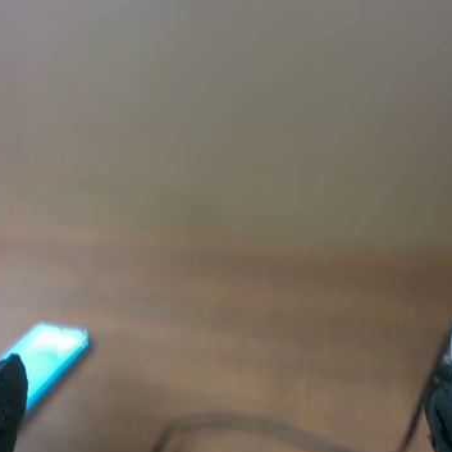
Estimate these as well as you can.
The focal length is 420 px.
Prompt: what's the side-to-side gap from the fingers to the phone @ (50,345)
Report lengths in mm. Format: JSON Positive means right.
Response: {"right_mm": -177}

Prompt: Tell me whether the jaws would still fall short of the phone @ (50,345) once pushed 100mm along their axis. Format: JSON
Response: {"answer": true}

